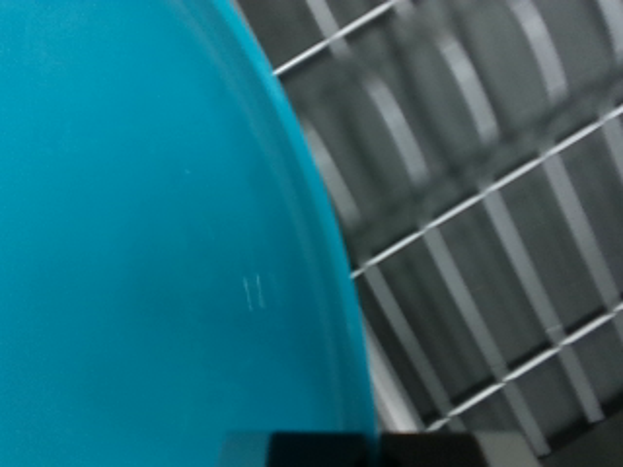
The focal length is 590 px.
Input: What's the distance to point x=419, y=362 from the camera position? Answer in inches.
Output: I'd estimate 11.4 inches.
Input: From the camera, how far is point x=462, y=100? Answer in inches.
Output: Roughly 10.9 inches from the viewpoint.
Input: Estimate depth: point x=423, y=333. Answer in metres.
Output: 0.288 metres, roughly.
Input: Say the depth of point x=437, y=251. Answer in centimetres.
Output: Its depth is about 28.4 centimetres.
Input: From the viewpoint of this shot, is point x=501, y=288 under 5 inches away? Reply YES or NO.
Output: NO
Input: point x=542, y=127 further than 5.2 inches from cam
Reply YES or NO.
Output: YES
